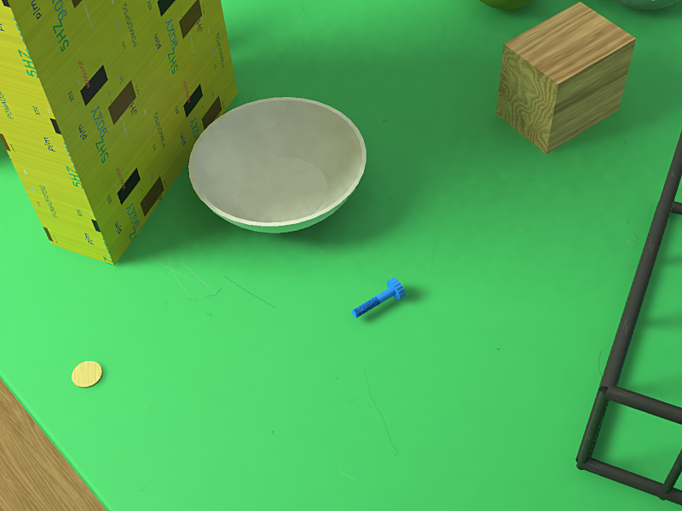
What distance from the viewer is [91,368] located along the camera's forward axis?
0.575 m

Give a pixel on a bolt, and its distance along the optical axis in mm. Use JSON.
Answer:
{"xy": [381, 297], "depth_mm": 587}

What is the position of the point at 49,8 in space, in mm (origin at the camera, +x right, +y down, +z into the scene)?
(-153, -129, 487)

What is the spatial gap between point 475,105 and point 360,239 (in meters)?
0.155

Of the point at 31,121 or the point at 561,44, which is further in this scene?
the point at 561,44

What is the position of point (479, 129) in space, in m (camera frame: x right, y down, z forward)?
(0.103, -0.094, 0.689)

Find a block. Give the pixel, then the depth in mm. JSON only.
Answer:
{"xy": [563, 76], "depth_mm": 621}

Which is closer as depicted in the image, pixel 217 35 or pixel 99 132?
pixel 99 132

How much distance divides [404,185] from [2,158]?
301 mm

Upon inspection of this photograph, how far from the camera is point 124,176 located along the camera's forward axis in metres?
0.605

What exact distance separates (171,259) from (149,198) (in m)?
0.049

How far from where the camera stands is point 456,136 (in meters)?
0.685

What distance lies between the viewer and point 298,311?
1.955 feet

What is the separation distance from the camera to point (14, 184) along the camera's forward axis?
679 mm

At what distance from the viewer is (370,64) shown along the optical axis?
740 millimetres

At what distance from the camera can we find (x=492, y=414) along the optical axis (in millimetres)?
543

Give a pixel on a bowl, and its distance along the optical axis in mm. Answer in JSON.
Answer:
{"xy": [277, 163], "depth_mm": 672}

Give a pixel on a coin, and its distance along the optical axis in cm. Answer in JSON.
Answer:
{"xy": [87, 374], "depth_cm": 57.3}

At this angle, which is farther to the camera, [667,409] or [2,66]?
[2,66]

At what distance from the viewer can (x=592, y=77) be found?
2.092 ft

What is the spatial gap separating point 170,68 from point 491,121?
239 millimetres
